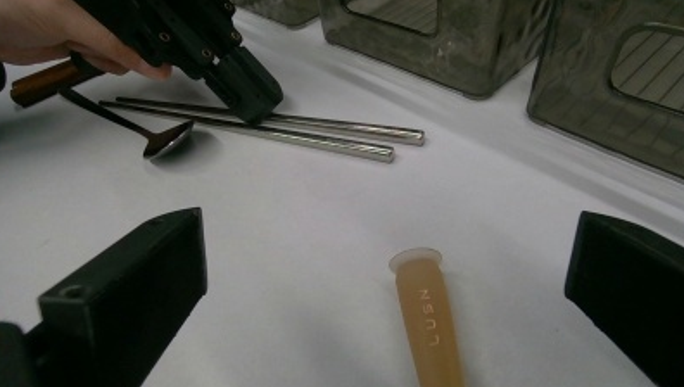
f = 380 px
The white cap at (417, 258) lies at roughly 154 mm from the camera.
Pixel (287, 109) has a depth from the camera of 249 mm.
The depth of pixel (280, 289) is 162 mm.
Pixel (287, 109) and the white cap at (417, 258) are 143 mm apart.
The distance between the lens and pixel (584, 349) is 126 mm.
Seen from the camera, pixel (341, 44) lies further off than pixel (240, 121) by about 39 mm.
